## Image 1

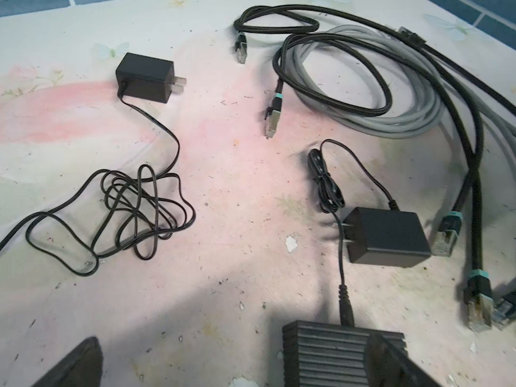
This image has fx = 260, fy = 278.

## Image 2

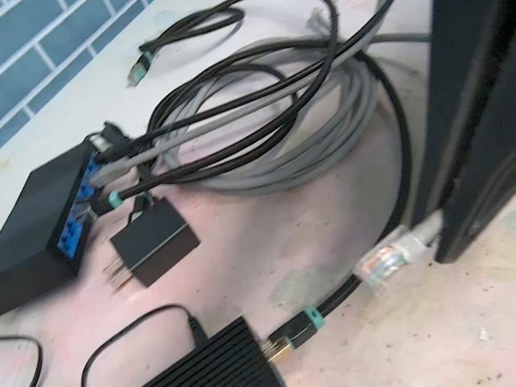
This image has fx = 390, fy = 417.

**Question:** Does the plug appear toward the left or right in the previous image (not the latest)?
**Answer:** left

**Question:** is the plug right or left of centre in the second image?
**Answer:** left

